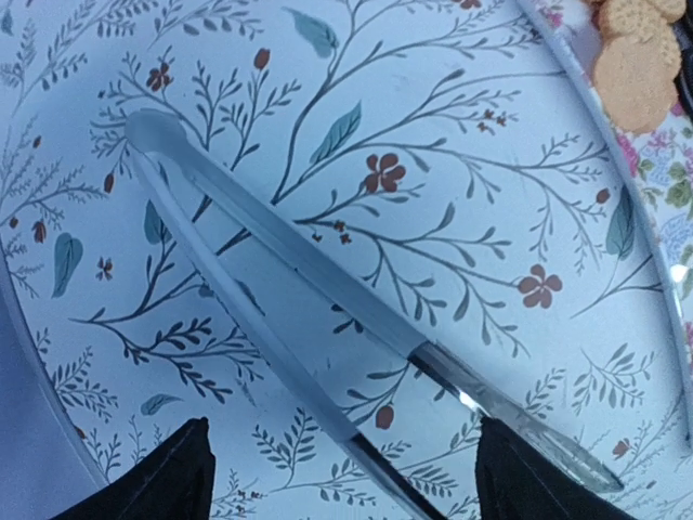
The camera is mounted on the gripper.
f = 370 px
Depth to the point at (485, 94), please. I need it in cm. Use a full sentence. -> Looking through the camera, the point at (485, 94) is about 12.9 centimeters away.
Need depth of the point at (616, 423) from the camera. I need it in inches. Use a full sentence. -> The depth of the point at (616, 423) is 5.2 inches.
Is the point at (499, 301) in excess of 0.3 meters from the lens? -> no
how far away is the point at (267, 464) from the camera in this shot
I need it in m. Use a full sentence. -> The distance between the lens and the point at (267, 464) is 0.139 meters.
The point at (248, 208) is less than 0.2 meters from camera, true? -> yes
